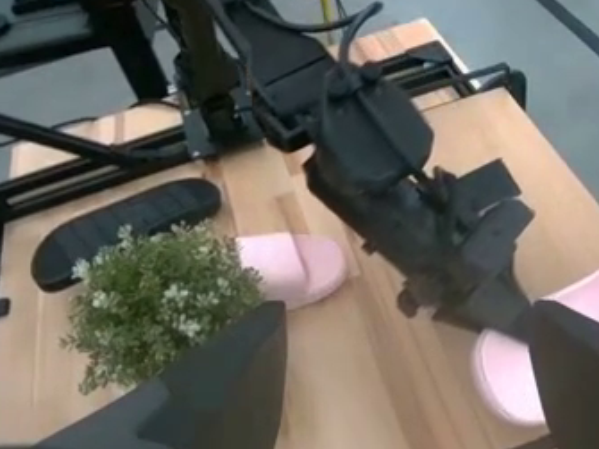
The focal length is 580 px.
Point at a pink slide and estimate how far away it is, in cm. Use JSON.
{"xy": [297, 260], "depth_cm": 70.0}
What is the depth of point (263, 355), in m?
0.09
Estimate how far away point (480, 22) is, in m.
2.57
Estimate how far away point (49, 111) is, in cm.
246.0
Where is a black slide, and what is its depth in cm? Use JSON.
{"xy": [181, 201], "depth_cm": 79.1}
